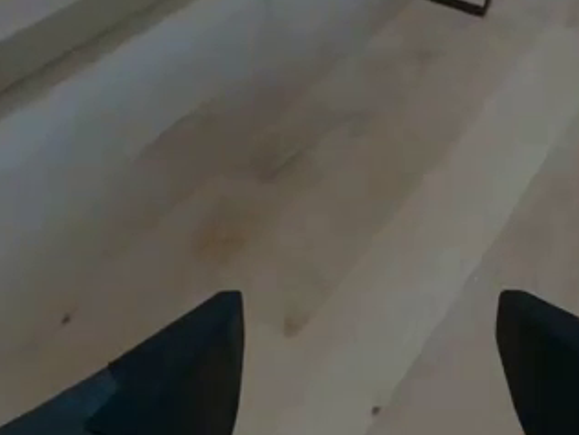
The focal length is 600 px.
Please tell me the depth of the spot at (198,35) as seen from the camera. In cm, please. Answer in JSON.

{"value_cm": 40.9}

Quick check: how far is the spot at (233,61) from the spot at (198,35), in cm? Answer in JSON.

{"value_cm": 4.1}

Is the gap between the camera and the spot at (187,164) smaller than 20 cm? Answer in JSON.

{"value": false}

